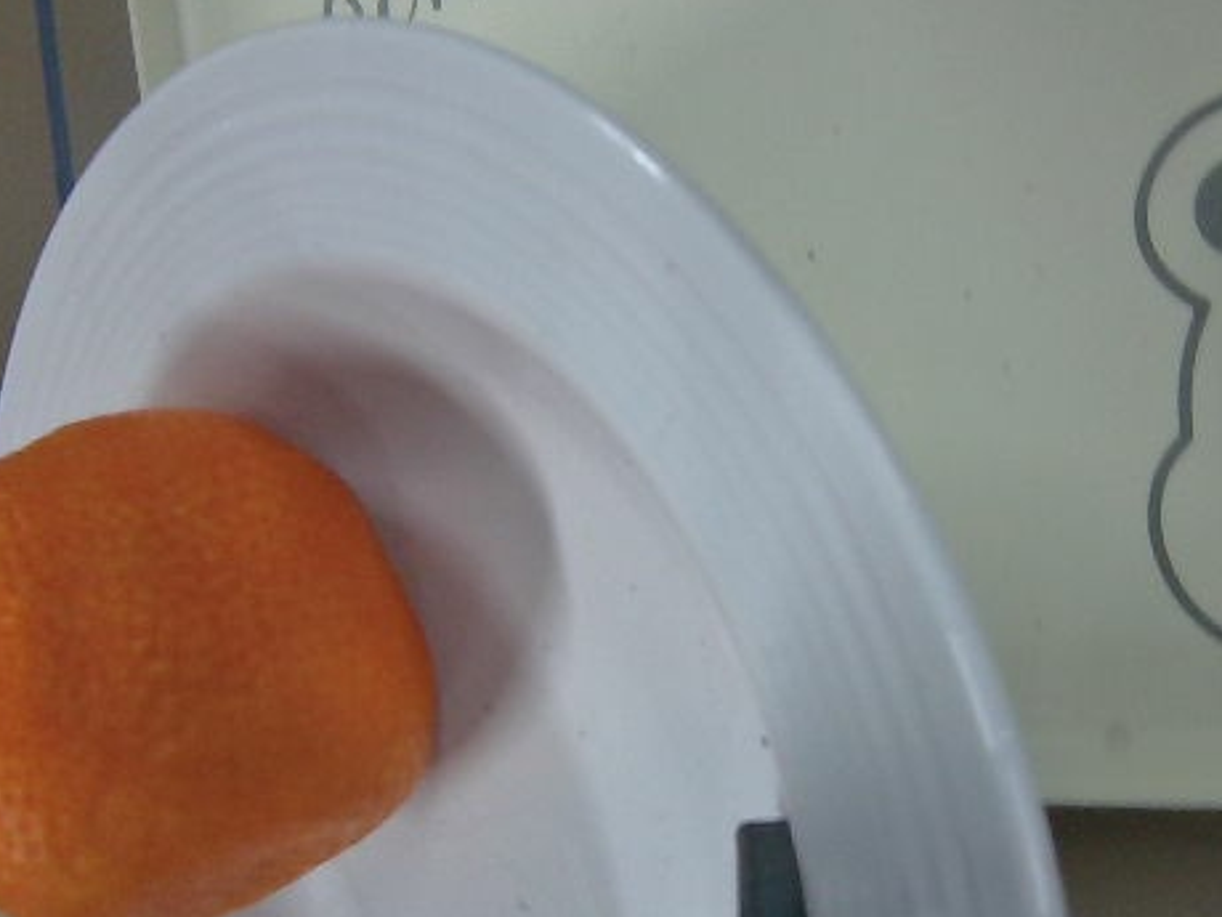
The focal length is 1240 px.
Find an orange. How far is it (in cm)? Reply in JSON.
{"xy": [158, 668], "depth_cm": 15.0}
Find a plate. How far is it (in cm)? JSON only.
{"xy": [370, 240], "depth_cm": 14.2}
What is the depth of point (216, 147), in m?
0.153
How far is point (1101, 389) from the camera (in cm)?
21.4
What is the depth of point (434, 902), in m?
0.199
